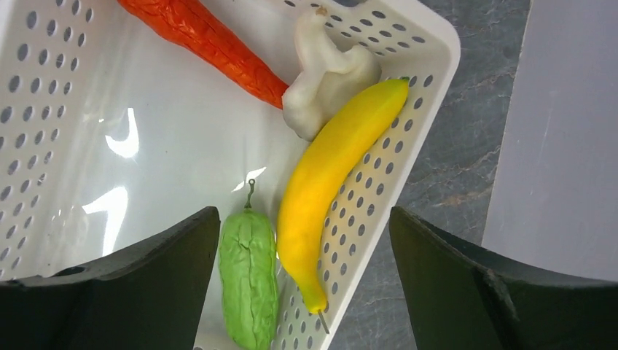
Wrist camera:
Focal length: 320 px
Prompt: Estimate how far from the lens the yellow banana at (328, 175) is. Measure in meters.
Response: 0.225 meters

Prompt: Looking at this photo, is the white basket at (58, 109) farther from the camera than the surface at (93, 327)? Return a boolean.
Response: true

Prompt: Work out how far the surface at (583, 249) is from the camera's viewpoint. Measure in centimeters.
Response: 36.0 centimeters

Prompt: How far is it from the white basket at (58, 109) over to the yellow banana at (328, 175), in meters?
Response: 0.170 meters

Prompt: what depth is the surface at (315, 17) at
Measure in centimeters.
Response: 19.4 centimeters

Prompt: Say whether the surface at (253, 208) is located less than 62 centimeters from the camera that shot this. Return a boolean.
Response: true

